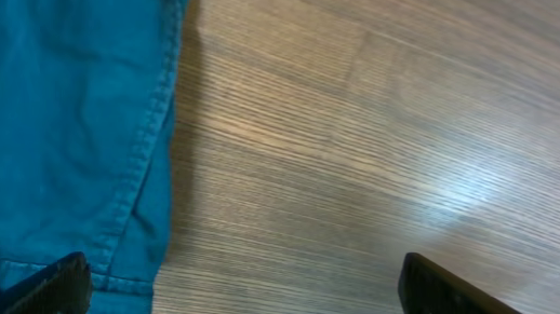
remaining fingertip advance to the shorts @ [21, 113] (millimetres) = 71
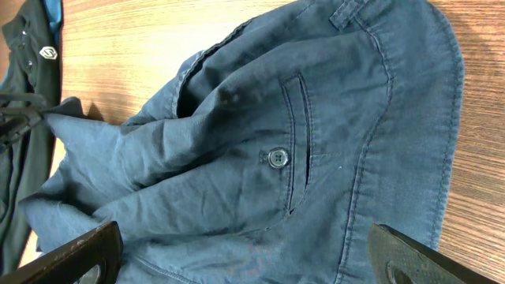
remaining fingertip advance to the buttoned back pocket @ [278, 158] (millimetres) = 106
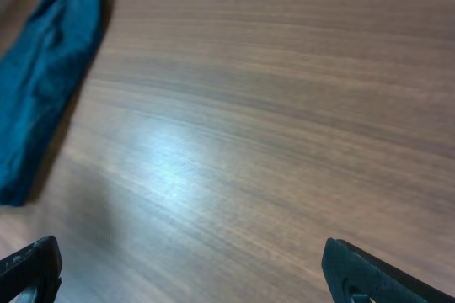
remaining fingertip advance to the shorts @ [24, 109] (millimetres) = 336
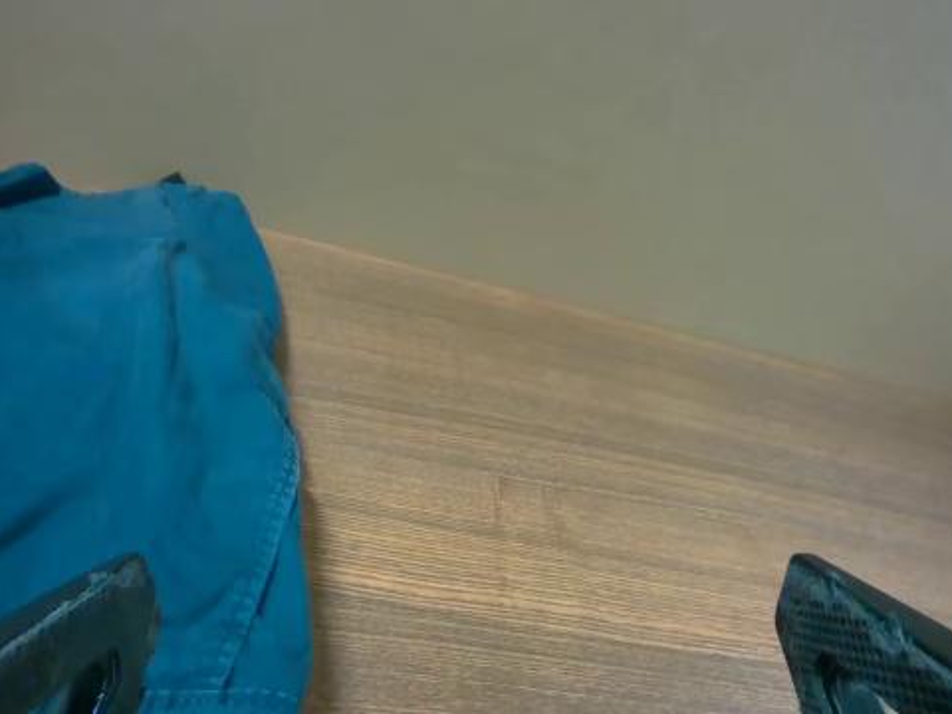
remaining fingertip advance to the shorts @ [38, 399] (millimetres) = 164
